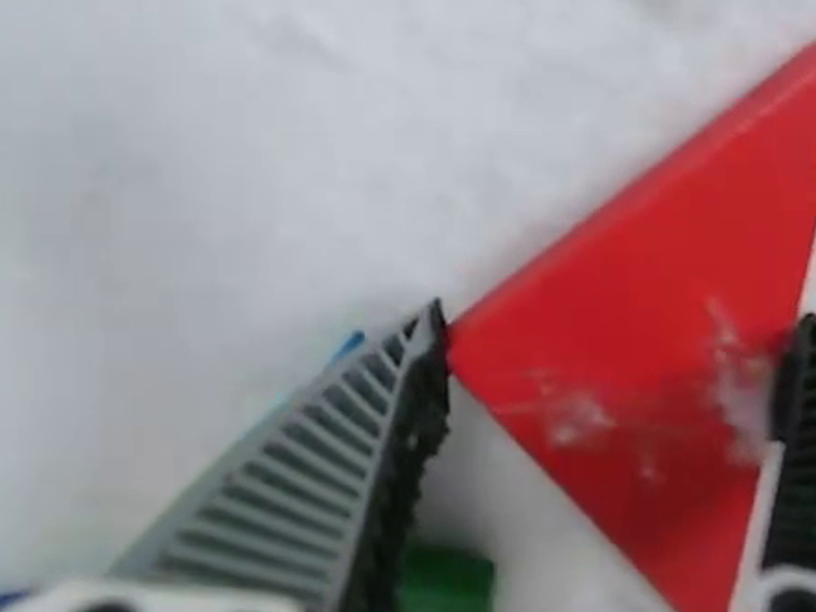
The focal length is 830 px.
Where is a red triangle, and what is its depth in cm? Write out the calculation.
Location: (608, 354)
Opposite edges: (517, 274), (781, 335)
Size in the image = √((781 − 517)² + (335 − 274)²) = 271 px
Physical size ≈ 3.8 cm
Distance from the camera = focal length × physical size / size in the image = 830 × 3.8 / 271 = 11.6 cm
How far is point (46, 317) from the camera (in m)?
0.135
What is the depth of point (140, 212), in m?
0.128
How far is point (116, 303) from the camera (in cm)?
13.3
